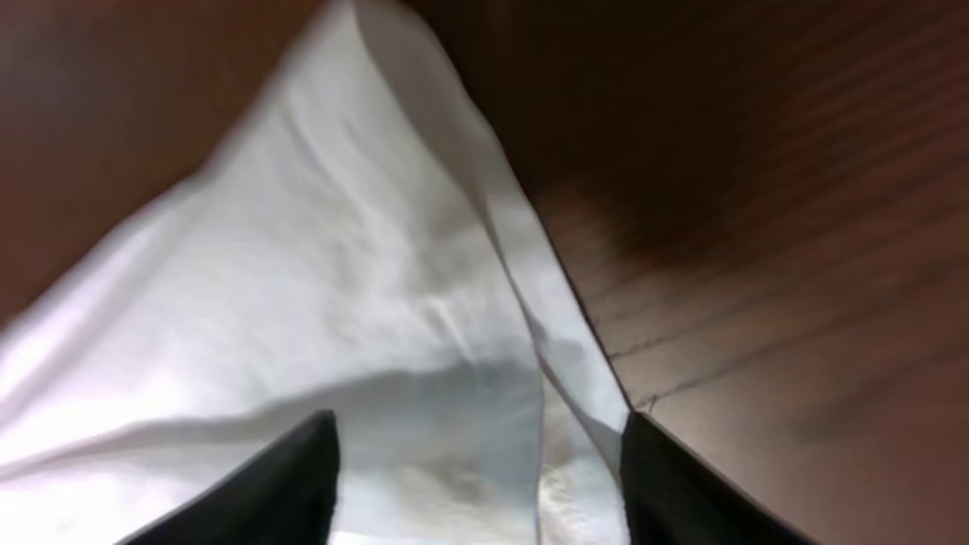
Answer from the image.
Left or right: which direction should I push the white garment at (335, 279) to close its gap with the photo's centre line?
right
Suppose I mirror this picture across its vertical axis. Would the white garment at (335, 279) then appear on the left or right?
right
